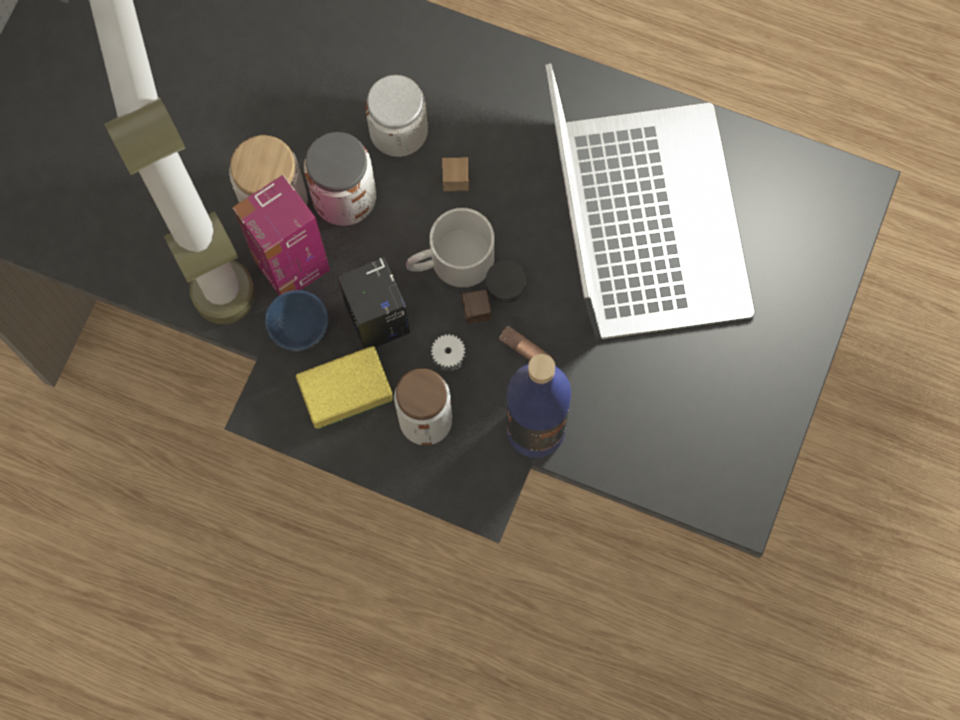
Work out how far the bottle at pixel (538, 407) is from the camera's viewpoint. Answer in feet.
6.7 feet
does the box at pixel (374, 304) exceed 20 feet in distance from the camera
No
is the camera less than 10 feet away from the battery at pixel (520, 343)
Yes
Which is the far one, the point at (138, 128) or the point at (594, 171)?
The point at (594, 171)
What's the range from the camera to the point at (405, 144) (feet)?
7.6 feet
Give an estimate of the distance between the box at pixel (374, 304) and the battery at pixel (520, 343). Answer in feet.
0.7 feet
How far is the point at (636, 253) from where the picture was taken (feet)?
7.5 feet
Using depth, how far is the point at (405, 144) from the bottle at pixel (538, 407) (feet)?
1.6 feet
